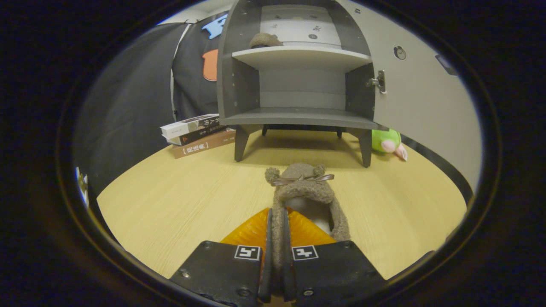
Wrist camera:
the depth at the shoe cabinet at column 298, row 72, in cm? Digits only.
40.2
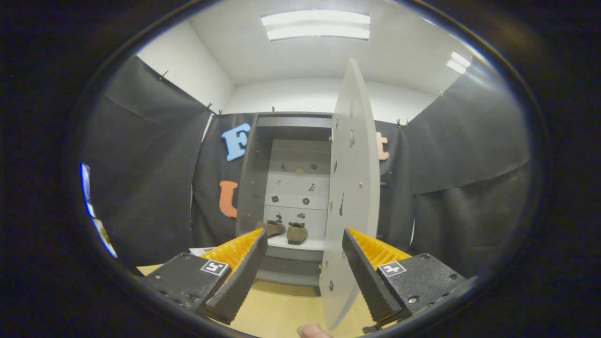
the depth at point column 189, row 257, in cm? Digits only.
6.7
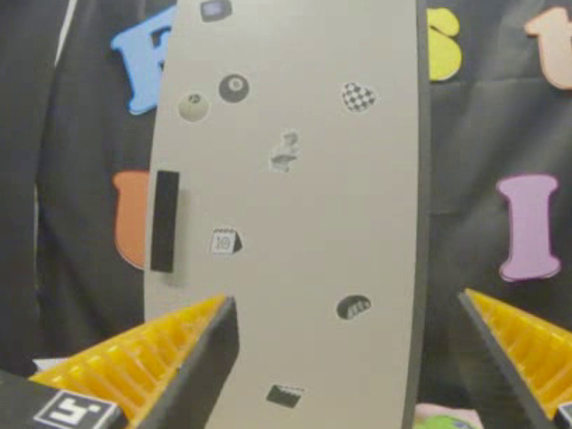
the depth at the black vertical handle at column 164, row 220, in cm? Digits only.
65.5
